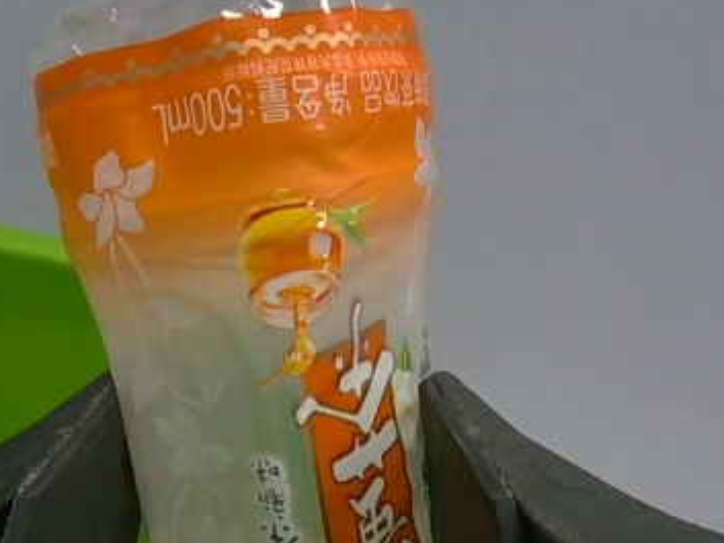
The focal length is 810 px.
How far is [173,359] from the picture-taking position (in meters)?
0.114

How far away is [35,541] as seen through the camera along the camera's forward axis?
8.5 cm

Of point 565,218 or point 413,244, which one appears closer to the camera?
point 413,244

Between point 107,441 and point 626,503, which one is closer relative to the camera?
point 626,503

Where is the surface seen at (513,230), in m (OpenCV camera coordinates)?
(0.111, -0.029, 0.596)

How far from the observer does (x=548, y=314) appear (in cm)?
62.7

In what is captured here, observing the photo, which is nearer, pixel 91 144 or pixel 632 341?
pixel 91 144

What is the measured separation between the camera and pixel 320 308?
4.36 inches

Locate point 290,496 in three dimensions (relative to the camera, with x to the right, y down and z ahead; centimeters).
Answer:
(-1.0, 3.2, 11.2)

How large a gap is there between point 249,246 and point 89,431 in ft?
0.114

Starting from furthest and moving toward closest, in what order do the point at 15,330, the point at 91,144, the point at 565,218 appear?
the point at 565,218
the point at 15,330
the point at 91,144

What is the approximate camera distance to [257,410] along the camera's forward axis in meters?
0.111

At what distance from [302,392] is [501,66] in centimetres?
46.3

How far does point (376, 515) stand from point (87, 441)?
4.2 centimetres

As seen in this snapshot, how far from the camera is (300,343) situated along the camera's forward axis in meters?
0.110

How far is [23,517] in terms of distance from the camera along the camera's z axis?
8.3 cm

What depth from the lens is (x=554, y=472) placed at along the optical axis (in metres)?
0.097

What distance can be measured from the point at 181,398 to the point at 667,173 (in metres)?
0.509

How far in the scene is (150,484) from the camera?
11.9 centimetres

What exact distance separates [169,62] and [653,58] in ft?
1.562

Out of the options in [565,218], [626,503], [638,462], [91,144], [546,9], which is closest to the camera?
[626,503]

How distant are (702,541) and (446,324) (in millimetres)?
573

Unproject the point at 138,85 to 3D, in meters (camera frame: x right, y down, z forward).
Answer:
(-0.031, -0.025, 0.109)
